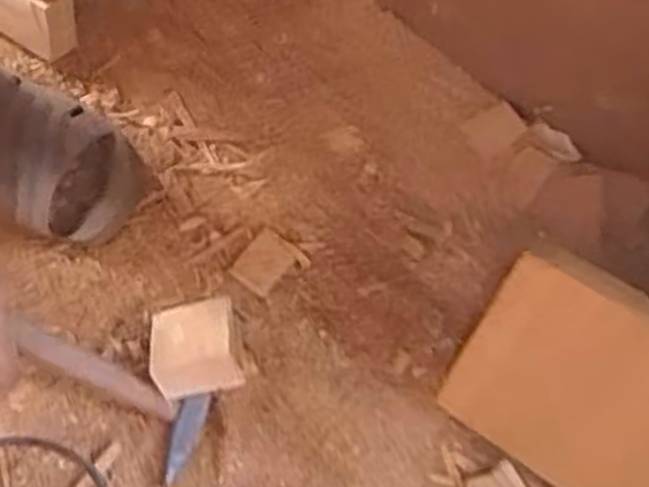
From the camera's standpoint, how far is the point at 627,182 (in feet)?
2.25

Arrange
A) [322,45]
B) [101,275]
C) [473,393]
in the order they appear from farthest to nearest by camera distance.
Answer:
1. [322,45]
2. [101,275]
3. [473,393]

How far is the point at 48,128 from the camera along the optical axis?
688 millimetres

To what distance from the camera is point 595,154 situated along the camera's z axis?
70.5cm

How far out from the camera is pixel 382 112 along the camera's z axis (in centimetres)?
73.2

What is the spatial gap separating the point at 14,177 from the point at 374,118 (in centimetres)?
31.0

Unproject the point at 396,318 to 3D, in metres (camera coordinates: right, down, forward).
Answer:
(0.054, 0.058, 0.668)

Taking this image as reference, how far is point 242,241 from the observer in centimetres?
68.9

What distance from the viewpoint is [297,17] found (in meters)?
0.76

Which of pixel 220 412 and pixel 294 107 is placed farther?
pixel 294 107

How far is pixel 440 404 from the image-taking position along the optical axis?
63.1 centimetres

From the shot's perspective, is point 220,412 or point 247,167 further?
point 247,167

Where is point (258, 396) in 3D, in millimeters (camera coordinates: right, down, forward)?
(-51, 115, 632)

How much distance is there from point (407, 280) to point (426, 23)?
0.21 m

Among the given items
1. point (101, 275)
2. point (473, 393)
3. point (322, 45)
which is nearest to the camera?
point (473, 393)

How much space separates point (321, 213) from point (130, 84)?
21.5 cm

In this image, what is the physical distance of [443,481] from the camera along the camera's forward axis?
61.8cm

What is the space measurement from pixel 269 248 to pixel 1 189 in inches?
8.98

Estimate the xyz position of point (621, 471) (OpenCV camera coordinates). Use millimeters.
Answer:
(190, 147, 578)

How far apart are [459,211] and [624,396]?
0.21 meters

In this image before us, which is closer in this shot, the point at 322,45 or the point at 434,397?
the point at 434,397

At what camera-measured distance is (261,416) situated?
0.63 metres

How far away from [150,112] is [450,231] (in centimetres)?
28.0
